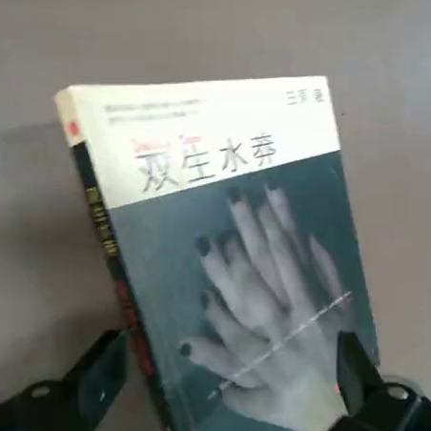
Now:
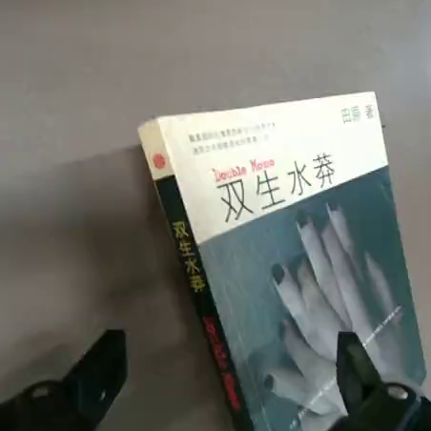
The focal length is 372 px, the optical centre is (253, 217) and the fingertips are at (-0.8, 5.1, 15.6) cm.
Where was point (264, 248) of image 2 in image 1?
[188, 221]
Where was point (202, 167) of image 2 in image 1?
[119, 137]
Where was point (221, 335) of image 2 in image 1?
[132, 299]
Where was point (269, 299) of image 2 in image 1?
[191, 270]
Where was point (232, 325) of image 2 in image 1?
[145, 291]
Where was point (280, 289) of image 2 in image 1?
[205, 261]
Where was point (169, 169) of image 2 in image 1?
[82, 136]
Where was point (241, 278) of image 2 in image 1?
[159, 247]
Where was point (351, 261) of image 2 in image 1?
[291, 241]
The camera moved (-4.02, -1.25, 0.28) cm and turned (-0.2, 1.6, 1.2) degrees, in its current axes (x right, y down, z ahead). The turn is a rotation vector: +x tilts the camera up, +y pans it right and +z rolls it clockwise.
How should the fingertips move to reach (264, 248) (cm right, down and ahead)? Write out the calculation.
Match in image 1: (188, 221)
Lens distortion: small
Without the rotation = (188, 221) rotated by (0.2, -1.6, -1.2) degrees = (177, 221)
Parallax in x = 177 − 264 = -87 px
Pixels from centre = 177 − 253 = -76 px
Depth = (focal length × move right − pixels from centre × move ahead) ÷ parallax = (372 × (-4.02) − (-76) × 0.28) ÷ (-87) = (-1495.44 − (-21.28)) ÷ (-87) = -1474.16 ÷ (-87) = 16.9 cm
Right of the camera = (x − centre x) × depth ÷ focal length = (264 − 253) × 16.9 ÷ 372 = 0.5 cm
Down from the camera = (y − centre y) × depth ÷ focal length = (248 − 217) × 16.9 ÷ 372 = 1.4 cm
Offset = (right, down, depth) − fingertips = (0.5, 1.4, 16.9) − (-0.8, 5.1, 15.6) = (1.3, -3.7, 1.3) cm
Would the fingertips close on that exact spot? no
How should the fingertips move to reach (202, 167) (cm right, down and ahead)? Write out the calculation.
Match in image 1: (119, 137)
Lens distortion: small
Without the rotation = (119, 137) rotated by (0.2, -1.6, -1.2) degrees = (105, 138)
Parallax in x = 105 − 202 = -97 px
Pixels from centre = 105 − 253 = -148 px
Depth = (focal length × move right − pixels from centre × move ahead) ÷ parallax = (372 × (-4.02) − (-148) × 0.28) ÷ (-97) = (-1495.44 − (-41.44)) ÷ (-97) = -1454 ÷ (-97) = 15.0 cm
Right of the camera = (x − centre x) × depth ÷ focal length = (202 − 253) × 15.0 ÷ 372 = -2.1 cm
Down from the camera = (y − centre y) × depth ÷ focal length = (167 − 217) × 15.0 ÷ 372 = -2.0 cm
Offset = (right, down, depth) − fingertips = (-2.1, -2.0, 15.0) − (-0.8, 5.1, 15.6) = (-1.3, -7.1, -0.6) cm
Would the fingertips close on that exact spot? no
